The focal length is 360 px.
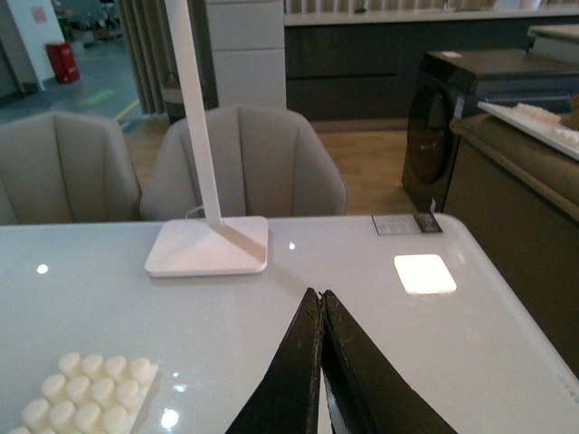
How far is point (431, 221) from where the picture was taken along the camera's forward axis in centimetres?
79.7

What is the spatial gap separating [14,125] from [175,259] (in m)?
0.638

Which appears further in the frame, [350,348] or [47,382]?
[47,382]

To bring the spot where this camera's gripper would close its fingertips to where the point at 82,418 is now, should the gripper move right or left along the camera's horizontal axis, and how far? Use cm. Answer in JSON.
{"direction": "left", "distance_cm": 24.0}

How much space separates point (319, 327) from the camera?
82 mm

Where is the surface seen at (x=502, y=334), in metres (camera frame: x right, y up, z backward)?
(0.323, -0.171, -0.542)

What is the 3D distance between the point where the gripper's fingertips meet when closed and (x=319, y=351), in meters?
0.023

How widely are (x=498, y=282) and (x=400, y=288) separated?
0.178m

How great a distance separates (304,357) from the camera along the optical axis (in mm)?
73

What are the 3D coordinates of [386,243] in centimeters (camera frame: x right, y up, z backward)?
(19.8, -4.6, -73.7)

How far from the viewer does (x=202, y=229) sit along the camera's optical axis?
752 mm

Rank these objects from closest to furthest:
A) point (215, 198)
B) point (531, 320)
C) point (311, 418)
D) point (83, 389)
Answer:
point (311, 418)
point (83, 389)
point (531, 320)
point (215, 198)

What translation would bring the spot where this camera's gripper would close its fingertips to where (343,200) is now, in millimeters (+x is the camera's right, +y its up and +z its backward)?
(124, 74, -789)

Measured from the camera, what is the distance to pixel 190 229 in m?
0.753

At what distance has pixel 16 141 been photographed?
922mm

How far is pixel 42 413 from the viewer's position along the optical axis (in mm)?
408

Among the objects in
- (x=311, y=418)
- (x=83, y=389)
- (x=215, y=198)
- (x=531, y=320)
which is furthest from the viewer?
(x=215, y=198)

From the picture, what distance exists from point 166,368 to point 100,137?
68.8 centimetres

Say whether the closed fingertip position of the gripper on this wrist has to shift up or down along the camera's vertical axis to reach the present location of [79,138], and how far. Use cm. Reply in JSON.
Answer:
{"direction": "up", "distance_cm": 24.0}

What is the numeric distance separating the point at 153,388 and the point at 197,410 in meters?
0.068

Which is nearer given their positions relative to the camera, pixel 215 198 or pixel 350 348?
pixel 350 348

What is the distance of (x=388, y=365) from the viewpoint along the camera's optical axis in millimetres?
70

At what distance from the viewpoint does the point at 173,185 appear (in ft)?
2.858

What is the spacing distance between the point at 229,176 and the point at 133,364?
22.98 inches

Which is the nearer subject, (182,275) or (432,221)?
(182,275)

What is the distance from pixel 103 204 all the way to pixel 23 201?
0.212 meters

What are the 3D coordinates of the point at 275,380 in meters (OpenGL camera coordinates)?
(-0.003, -0.030, -0.067)
